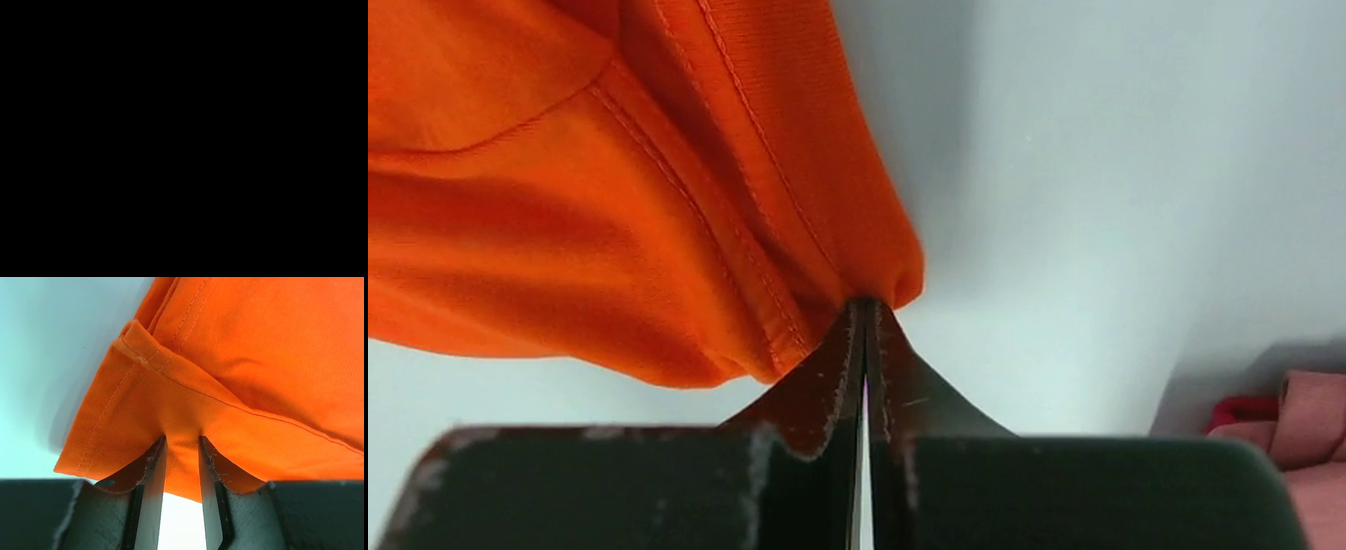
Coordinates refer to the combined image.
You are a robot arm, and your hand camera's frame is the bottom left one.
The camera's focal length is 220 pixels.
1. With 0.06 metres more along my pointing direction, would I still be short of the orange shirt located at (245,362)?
No.
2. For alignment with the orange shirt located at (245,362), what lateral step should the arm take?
Right by 0.039 metres.
